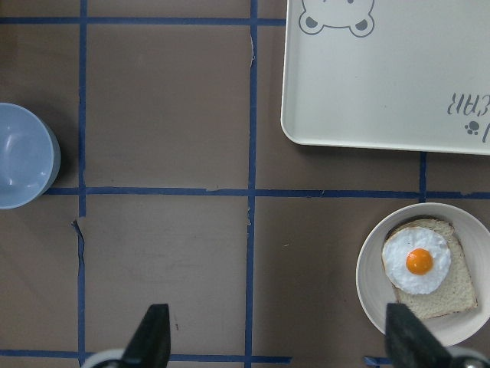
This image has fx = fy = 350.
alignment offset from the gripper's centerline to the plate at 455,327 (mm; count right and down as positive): +272, +174
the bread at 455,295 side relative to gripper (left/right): right
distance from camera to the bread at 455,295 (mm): 483
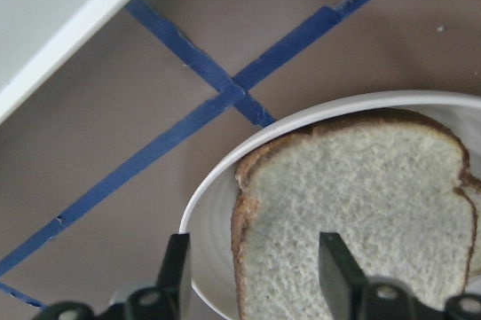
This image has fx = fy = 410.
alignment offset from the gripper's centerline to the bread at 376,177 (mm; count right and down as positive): +50, -28
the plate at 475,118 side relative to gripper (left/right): right
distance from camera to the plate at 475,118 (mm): 176
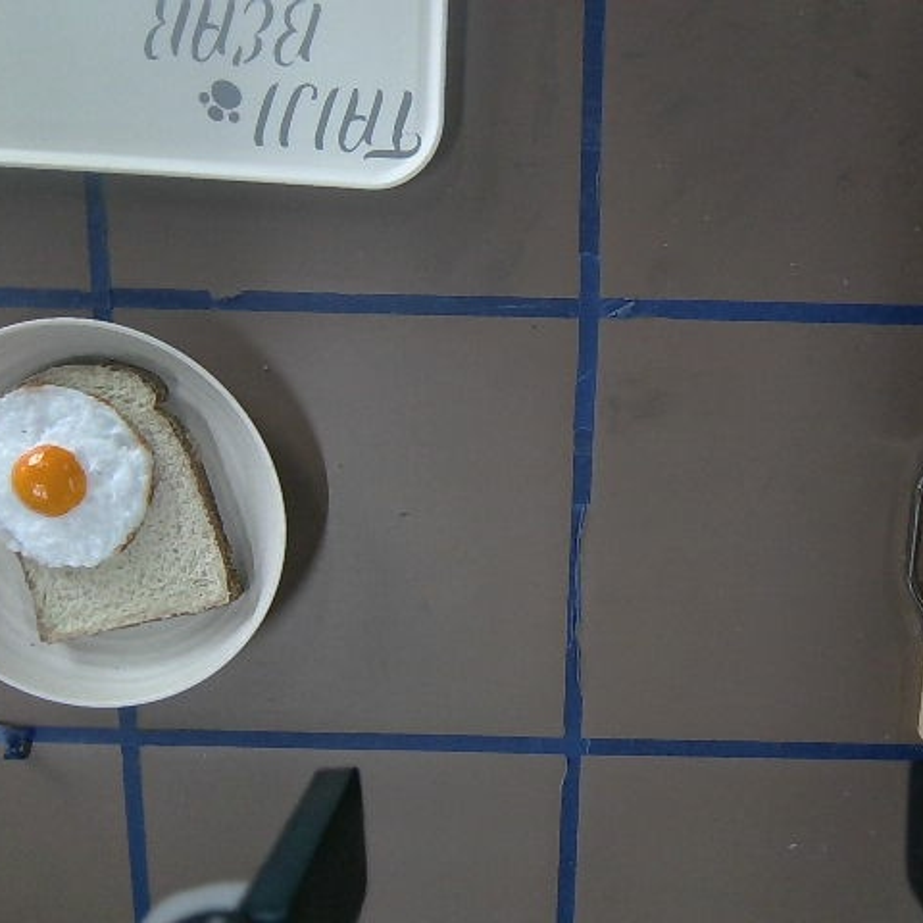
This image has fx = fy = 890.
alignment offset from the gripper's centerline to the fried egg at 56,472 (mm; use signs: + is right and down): -258, -22
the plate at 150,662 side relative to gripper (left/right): left
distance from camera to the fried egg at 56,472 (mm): 431
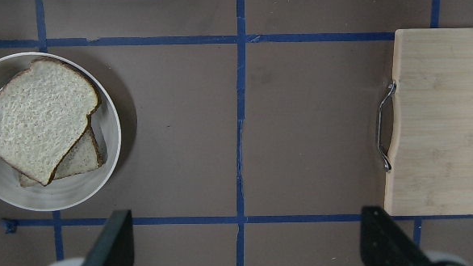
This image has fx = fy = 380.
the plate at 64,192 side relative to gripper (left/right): left
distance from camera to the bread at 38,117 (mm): 439
